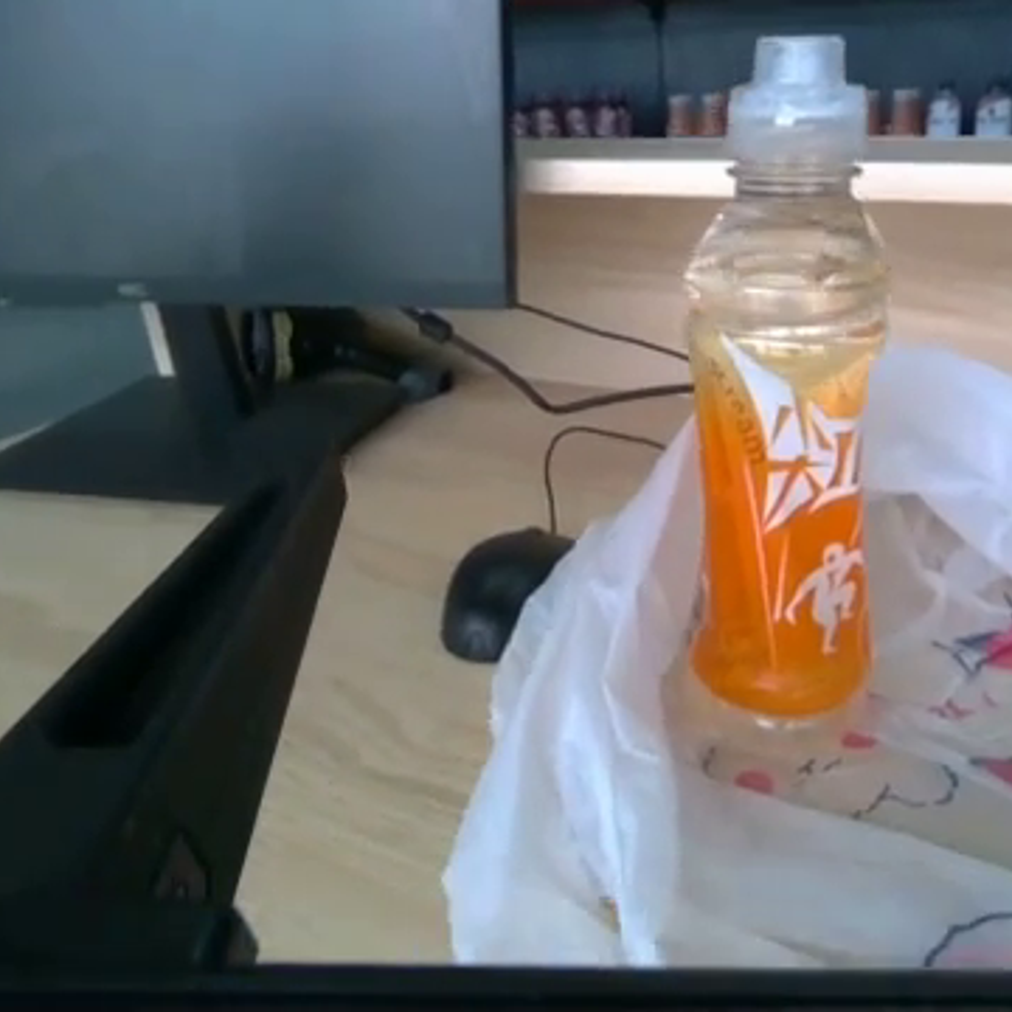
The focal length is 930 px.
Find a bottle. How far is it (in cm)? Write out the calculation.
Pixel: (785, 279)
Endpoints: (695, 382), (864, 382)
Span in the image = 864 - 695 = 169 px
True span ~ 5.4 cm
Distance from the camera = focal length * true span / span in the image = 930 * 5.4 / 169 = 29.7 cm
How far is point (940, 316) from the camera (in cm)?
58.3
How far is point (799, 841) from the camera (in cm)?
30.9
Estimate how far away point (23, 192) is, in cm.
63.1
